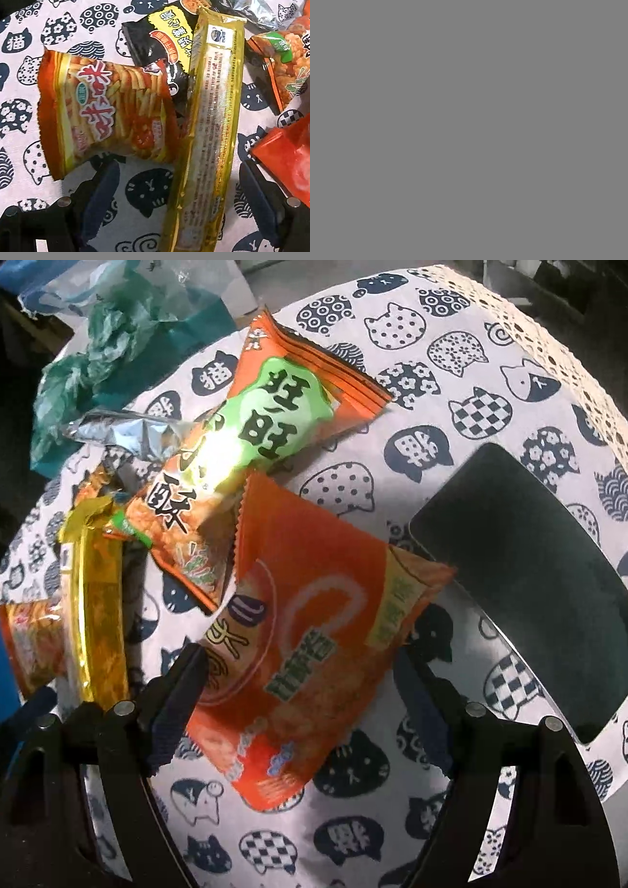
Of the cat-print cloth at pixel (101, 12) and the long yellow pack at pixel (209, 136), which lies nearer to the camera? The long yellow pack.
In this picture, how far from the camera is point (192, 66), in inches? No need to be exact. Maybe 5 inches.
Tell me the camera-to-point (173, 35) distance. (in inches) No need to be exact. It's 6 inches away.
